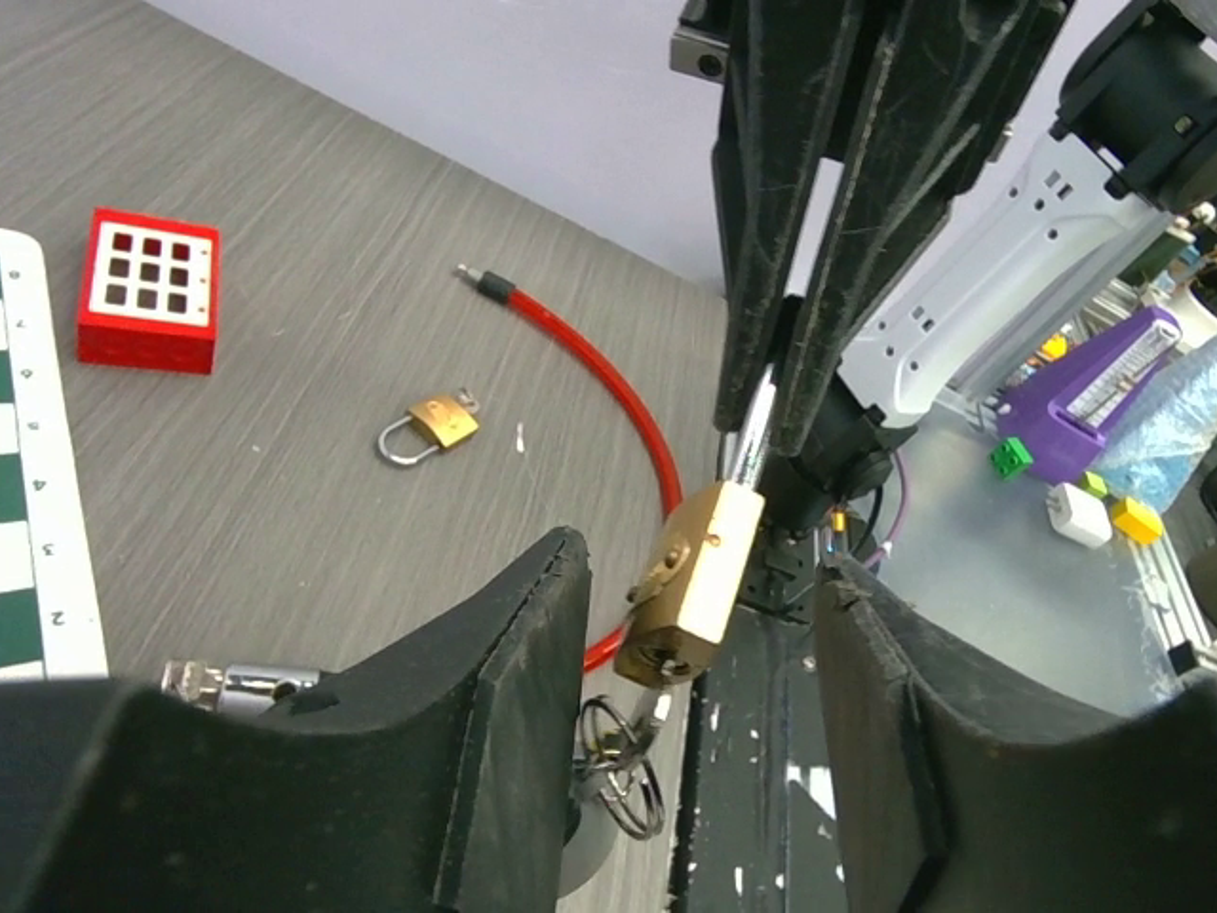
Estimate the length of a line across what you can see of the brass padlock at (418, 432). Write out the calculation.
Physical span ≈ 7.5 cm
Opposite edges: (379, 451), (478, 404)
Span in the image = sqrt((478 - 379)^2 + (451 - 404)^2) = 110 px
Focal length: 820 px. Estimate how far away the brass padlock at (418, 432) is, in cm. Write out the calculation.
Depth = focal length * physical span / span in the image = 820 * 7.5 / 110 = 55.9 cm
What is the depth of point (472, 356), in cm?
60.4
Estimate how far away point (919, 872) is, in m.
0.075
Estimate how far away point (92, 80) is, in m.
0.584
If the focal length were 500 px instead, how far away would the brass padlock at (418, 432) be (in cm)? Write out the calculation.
Depth = focal length * physical span / span in the image = 500 * 7.5 / 110 = 34.1 cm
